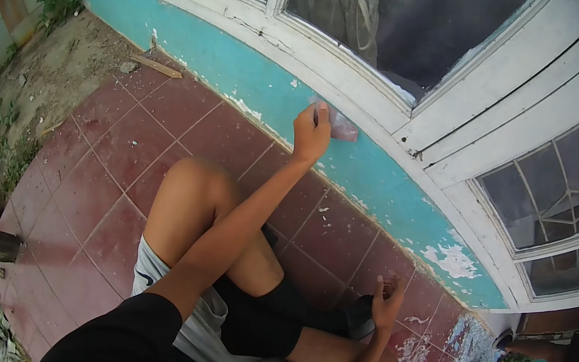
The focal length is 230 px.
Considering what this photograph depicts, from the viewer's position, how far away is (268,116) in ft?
1.890

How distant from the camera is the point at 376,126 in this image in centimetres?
38.6

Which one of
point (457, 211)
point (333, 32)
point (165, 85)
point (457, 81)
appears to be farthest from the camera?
point (165, 85)

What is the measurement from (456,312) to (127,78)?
1484mm

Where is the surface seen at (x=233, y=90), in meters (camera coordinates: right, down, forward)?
(-0.151, -0.244, 0.577)

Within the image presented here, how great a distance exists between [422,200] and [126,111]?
2.707ft

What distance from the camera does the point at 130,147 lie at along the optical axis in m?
0.519

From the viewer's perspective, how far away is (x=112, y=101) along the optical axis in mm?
539

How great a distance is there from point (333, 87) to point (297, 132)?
10.5cm

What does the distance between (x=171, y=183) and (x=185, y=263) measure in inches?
5.01

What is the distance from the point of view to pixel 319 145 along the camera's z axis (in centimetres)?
38.3

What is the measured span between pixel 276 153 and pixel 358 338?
1.706 ft

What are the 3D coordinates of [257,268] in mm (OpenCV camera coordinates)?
(-55, 153, 383)

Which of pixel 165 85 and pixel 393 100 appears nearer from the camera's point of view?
pixel 393 100

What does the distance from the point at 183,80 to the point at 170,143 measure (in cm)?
22.9

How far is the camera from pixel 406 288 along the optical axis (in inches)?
23.51

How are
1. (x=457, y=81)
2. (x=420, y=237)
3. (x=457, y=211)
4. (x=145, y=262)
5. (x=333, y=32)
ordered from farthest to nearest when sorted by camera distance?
(x=420, y=237) → (x=457, y=211) → (x=333, y=32) → (x=145, y=262) → (x=457, y=81)

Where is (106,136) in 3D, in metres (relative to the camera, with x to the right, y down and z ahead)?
(-0.531, -0.130, 0.506)

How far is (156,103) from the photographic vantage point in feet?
1.894

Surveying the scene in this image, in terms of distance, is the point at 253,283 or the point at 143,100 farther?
the point at 143,100

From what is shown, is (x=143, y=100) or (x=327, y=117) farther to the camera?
(x=143, y=100)

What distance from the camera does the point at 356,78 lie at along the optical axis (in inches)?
13.25

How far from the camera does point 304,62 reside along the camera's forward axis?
37.8 cm
